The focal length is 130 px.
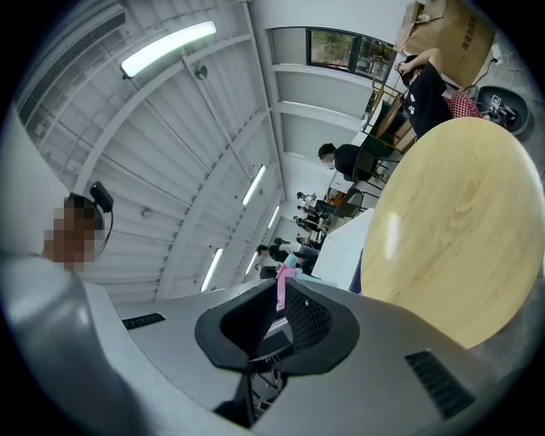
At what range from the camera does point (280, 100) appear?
2.42m

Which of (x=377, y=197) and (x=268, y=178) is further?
(x=268, y=178)

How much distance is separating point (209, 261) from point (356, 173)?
354.2cm

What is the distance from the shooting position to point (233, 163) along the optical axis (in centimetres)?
251.4

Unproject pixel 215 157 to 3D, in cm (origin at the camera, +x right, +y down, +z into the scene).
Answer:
(-108.4, -102.6, 201.3)

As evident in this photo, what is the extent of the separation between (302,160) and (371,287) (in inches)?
155.12

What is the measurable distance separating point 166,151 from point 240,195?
2133 millimetres

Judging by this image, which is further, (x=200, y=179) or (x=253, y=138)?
(x=253, y=138)

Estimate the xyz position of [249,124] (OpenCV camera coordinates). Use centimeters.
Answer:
(-58.3, -190.1, 233.2)

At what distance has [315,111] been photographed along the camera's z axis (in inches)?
88.11

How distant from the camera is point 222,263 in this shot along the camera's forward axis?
344.0cm

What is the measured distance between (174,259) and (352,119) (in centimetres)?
419.9

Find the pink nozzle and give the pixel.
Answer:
(280,288)

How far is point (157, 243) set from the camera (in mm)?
1508

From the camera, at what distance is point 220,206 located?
105.28 inches

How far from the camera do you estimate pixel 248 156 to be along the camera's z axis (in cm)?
284.6

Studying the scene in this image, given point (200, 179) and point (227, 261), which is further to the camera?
point (227, 261)

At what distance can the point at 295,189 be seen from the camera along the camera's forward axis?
489.4 cm
